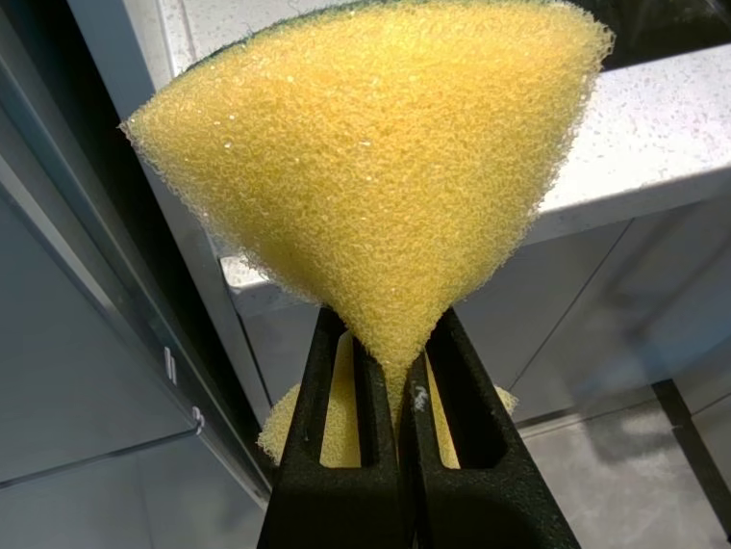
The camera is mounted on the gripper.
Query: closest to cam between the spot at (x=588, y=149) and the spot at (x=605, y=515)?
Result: the spot at (x=588, y=149)
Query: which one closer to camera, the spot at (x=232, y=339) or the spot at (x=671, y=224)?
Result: the spot at (x=232, y=339)
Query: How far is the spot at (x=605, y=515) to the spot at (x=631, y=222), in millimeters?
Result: 842 millimetres
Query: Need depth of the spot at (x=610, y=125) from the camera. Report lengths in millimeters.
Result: 444 millimetres
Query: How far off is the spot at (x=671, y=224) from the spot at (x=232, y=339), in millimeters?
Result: 348 millimetres
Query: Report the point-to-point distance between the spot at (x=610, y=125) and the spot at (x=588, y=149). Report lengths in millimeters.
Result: 29 millimetres
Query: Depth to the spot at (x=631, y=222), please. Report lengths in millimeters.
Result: 473 millimetres
